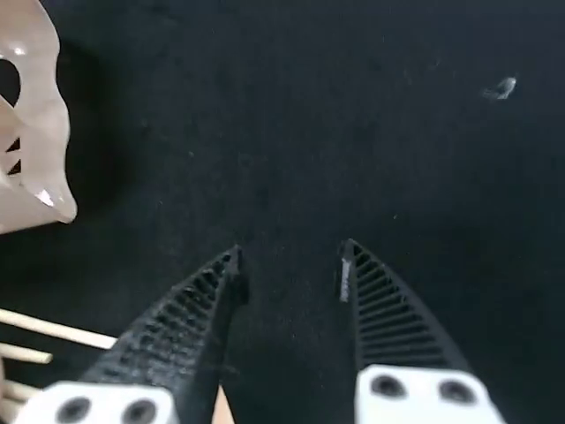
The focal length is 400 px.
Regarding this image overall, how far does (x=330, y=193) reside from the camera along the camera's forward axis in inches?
8.33

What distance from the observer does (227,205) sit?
0.211 metres

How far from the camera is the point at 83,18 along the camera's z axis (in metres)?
0.255

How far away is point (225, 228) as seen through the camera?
208mm

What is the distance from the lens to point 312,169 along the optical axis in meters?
0.216

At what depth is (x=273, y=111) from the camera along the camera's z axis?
0.748ft

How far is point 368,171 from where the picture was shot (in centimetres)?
21.4

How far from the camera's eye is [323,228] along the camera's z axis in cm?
20.6

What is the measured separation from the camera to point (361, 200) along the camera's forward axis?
8.26 inches

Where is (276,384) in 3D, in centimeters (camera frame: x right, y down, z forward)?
(-0.7, 7.9, 18.4)

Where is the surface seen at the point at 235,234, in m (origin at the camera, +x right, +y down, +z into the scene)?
(-0.029, 0.012, 0.207)

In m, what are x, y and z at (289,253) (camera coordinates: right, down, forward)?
(-0.001, 0.021, 0.203)
